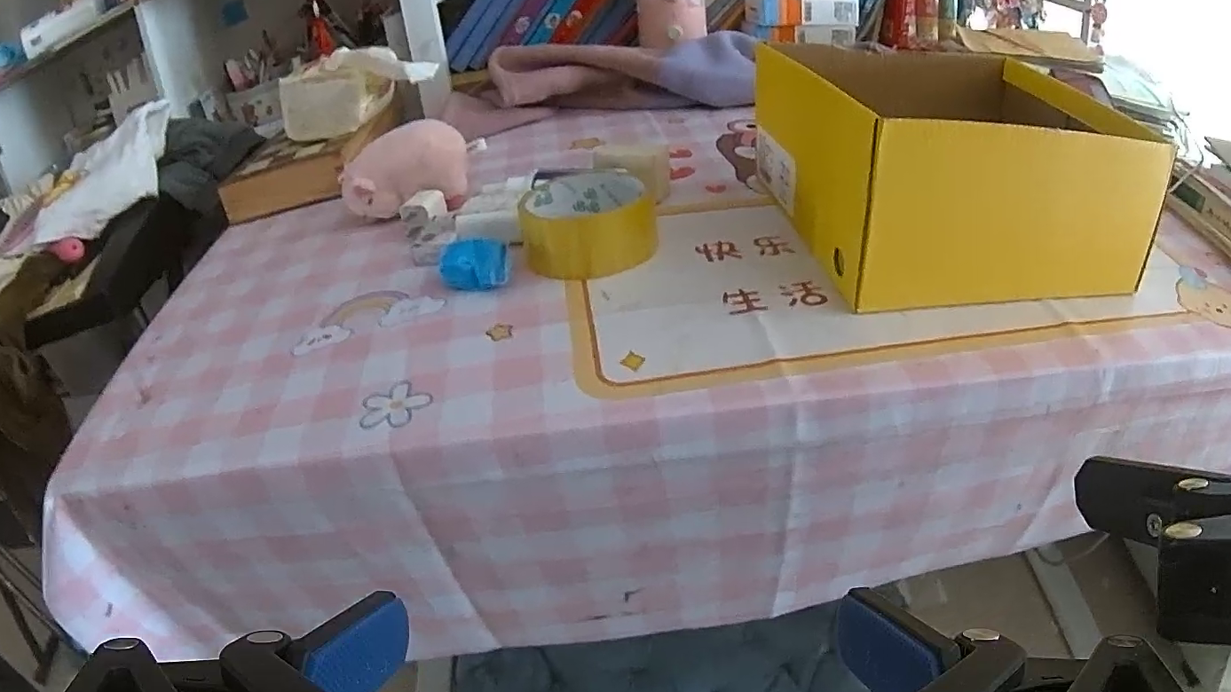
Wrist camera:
> In normalised coordinates running from -1 at the left edge to +1 at the right edge, is the pink plush pig's horizontal coordinate negative or positive?
negative
> If the column index for the pink plush pig were accidentally copied from the pale tape roll at column 636, row 166, would it be too small or too large, with columns numbered left to right?
too large
